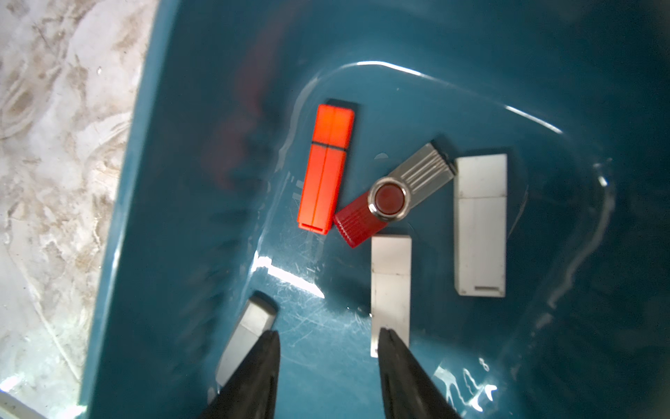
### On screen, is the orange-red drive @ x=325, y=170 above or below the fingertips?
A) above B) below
A

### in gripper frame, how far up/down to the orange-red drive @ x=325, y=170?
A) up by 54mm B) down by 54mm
A

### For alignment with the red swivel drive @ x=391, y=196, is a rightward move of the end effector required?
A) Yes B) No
A

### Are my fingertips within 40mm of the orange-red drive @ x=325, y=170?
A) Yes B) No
B

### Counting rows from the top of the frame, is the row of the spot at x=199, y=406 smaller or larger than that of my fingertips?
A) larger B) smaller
A

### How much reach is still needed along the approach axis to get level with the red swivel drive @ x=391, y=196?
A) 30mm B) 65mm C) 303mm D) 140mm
A

